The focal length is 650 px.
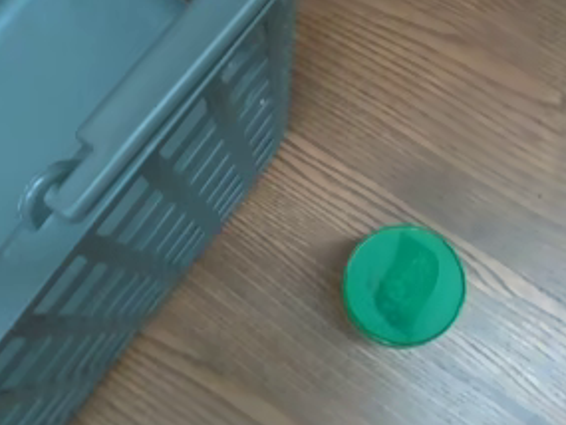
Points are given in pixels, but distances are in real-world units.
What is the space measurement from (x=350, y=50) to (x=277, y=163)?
0.10m

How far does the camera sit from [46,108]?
0.44 metres

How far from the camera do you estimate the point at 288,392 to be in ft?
1.38

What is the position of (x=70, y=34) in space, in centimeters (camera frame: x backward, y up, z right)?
(-45.4, 12.3, -14.7)

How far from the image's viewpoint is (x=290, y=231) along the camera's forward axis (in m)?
0.44

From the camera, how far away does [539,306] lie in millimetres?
414

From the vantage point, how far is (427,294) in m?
0.34

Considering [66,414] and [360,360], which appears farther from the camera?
[360,360]

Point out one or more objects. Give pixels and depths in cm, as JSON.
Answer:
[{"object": "green-lidded jar", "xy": [404, 288], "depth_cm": 34.6}]

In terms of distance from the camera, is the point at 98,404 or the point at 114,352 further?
the point at 98,404

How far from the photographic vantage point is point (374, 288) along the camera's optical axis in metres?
0.35

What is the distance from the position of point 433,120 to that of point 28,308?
0.33 metres

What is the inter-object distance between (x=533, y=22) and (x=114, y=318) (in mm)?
348

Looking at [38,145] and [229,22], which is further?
[38,145]

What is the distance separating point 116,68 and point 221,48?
265 millimetres

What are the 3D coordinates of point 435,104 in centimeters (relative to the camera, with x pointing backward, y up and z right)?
(-45.2, 7.5, 10.6)

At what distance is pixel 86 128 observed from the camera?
18.9 cm

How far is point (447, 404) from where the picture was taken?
40.7 centimetres
